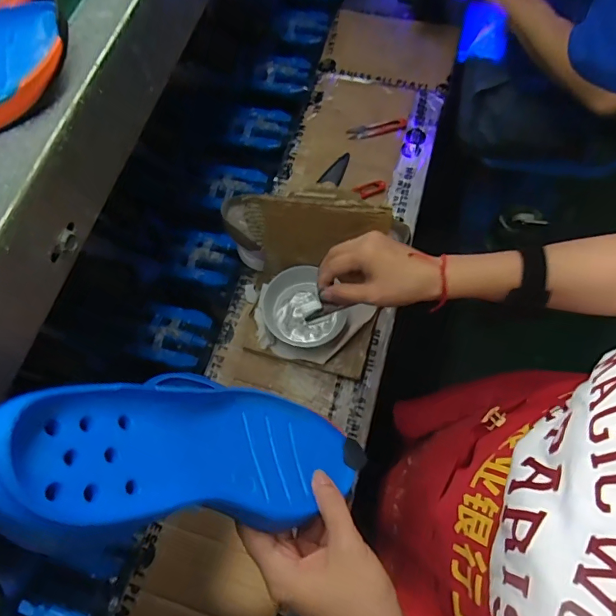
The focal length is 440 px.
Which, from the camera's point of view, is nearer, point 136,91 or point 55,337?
point 136,91

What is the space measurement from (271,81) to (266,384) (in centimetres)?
61.4

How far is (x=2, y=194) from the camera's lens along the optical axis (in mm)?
279

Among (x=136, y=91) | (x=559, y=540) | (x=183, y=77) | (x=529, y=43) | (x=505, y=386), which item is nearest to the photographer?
(x=559, y=540)

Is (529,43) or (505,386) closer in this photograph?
(505,386)

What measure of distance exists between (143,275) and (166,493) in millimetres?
506

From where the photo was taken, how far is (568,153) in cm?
92.5

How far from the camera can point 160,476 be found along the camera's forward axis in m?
0.250

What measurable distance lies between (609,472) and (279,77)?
0.870 m

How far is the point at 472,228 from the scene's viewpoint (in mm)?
1142

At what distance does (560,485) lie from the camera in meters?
0.250

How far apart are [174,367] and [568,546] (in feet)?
1.791

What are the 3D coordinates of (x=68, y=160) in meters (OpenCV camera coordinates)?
(-0.171, -0.106, 0.316)

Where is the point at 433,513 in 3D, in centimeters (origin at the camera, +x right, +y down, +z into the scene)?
(12.5, 20.5, 44.1)

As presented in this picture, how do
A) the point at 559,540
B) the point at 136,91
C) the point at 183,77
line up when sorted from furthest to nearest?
the point at 183,77, the point at 136,91, the point at 559,540

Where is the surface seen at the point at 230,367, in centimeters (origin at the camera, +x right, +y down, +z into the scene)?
(-10.8, 8.2, 61.4)

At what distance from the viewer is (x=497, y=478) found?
38.4 centimetres

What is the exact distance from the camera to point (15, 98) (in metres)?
0.287

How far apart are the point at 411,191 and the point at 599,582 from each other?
2.017ft

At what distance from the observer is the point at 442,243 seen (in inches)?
46.64

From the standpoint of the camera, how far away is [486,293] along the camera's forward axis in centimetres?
41.6

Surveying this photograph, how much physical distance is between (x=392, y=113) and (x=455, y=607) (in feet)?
2.469
